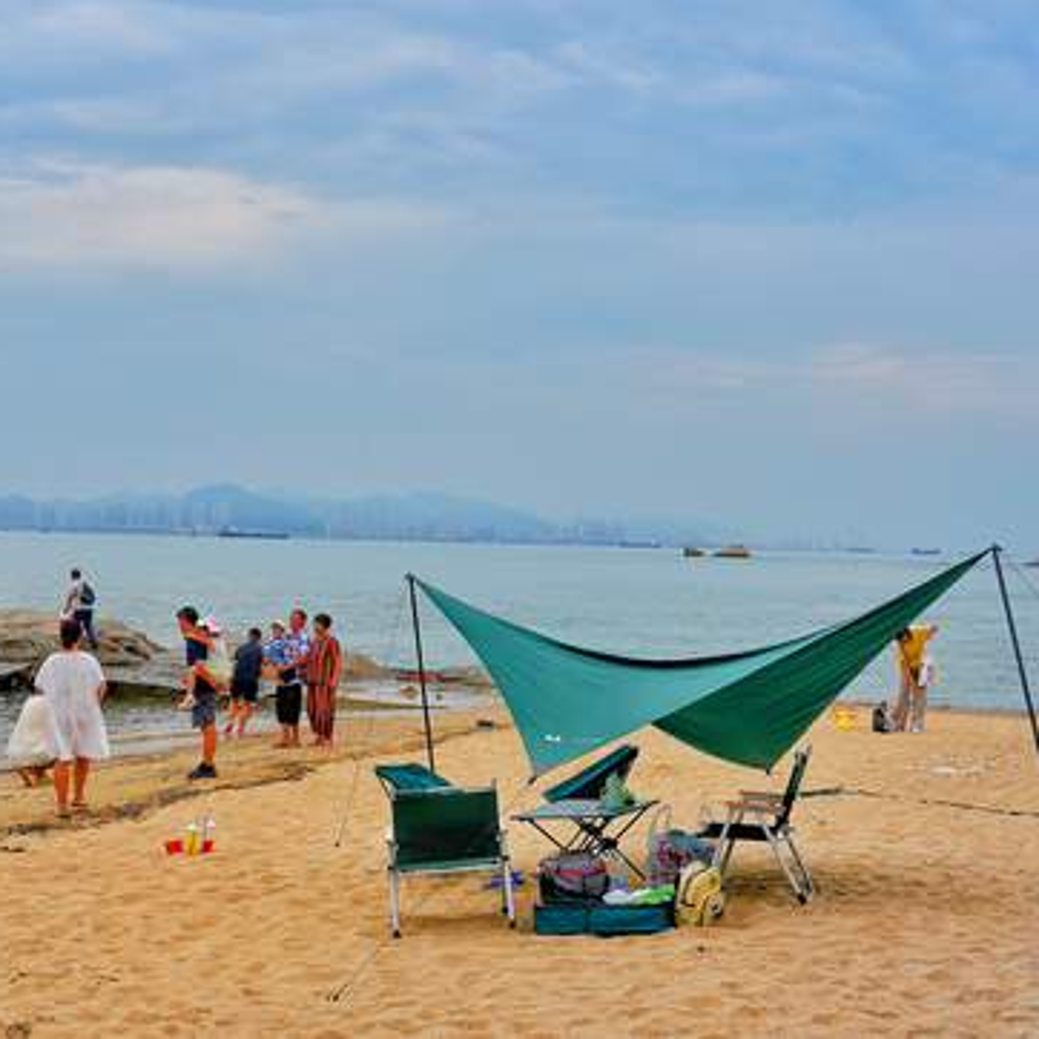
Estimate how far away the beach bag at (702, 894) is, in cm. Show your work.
Edges: (698, 862), (698, 926)
True size: about 35.5 cm
Size in pixels = 926 - 862 = 64 px
Focal length: about 1420 px
Distance = focal length * true size / size in pixels = 1420 * 35.5 / 64 = 787.7 cm
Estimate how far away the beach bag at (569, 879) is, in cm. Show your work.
Edges: (537, 876), (609, 876)
True size: about 41.2 cm
Size in pixels = 609 - 537 = 72 px
Distance = focal length * true size / size in pixels = 1420 * 41.2 / 72 = 812.6 cm
